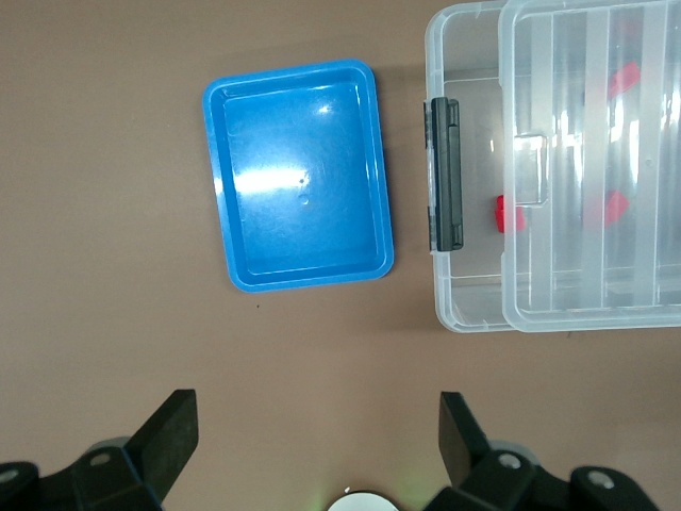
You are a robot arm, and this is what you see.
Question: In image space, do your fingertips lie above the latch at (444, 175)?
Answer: No.

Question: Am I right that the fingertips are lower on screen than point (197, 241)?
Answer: Yes.

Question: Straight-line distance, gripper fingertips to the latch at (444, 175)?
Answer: About 37.7 cm straight-line.

